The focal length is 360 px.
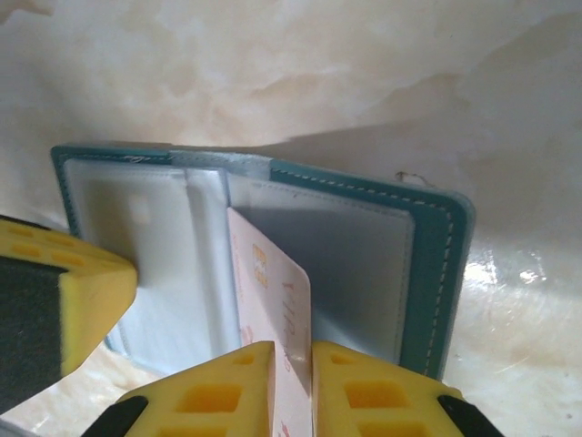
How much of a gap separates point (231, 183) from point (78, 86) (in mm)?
71

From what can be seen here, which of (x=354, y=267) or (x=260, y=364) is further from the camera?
(x=354, y=267)

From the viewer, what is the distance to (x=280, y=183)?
0.366 ft

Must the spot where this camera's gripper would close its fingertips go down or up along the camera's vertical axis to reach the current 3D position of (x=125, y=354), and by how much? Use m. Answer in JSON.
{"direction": "down", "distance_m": 0.032}

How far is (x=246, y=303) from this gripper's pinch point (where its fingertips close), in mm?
36

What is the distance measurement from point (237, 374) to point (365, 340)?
0.059 m

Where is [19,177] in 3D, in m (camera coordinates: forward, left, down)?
(0.162, 0.124, -0.021)

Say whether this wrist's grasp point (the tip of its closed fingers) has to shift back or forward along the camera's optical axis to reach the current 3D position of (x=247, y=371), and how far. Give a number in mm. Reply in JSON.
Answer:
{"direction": "back", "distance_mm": 21}

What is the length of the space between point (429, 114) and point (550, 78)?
1.08 inches

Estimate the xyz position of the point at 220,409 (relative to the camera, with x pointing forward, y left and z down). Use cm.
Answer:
(7.2, 1.4, 3.8)

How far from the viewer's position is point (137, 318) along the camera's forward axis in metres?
0.160

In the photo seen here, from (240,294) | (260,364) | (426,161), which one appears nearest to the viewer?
(260,364)

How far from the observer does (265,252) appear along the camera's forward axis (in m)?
0.103

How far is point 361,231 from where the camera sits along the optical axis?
0.106 metres

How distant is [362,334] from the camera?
118 mm

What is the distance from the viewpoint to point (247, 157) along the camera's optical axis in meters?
0.117

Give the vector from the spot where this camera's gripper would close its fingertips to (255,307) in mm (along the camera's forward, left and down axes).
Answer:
(23, 12, -8)

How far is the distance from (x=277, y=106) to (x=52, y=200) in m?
0.119

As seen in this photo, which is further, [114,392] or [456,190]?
[114,392]

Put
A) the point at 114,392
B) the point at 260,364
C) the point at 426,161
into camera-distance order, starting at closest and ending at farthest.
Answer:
1. the point at 260,364
2. the point at 426,161
3. the point at 114,392

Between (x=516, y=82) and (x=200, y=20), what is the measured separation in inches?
3.50

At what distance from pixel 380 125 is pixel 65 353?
0.386ft

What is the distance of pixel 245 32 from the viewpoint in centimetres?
10.4

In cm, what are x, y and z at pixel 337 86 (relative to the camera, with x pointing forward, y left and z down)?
(10.0, -1.3, -3.8)

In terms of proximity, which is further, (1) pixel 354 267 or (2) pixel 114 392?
(2) pixel 114 392

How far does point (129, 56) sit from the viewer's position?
0.120 metres

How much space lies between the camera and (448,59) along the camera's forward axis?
0.089 meters
